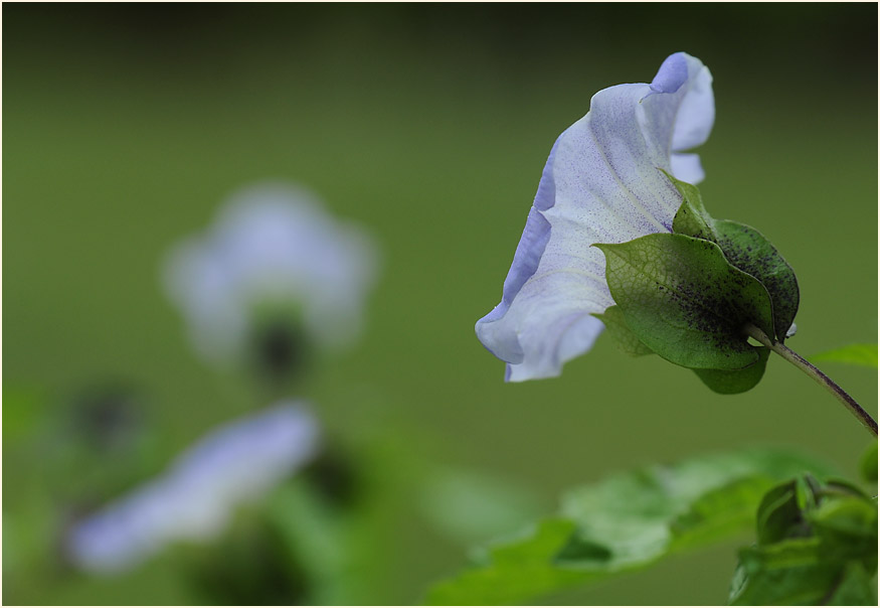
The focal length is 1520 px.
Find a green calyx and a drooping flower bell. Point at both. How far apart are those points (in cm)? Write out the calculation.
Green calyx: at (700, 296), depth ≈ 13.2 cm
Drooping flower bell: at (596, 209), depth ≈ 13.3 cm
Difference across the image ≈ 1.2 cm
Depth difference = 13.3 − 13.2 = 0.1 cm
Distance = √(difference across the image² + depth difference²) = √(1.2² + 0.1²) = 1.2 cm
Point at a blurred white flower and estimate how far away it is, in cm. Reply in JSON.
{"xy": [198, 488], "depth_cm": 21.8}
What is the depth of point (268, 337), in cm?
30.7
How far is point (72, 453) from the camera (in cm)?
26.1
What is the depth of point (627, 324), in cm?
13.3
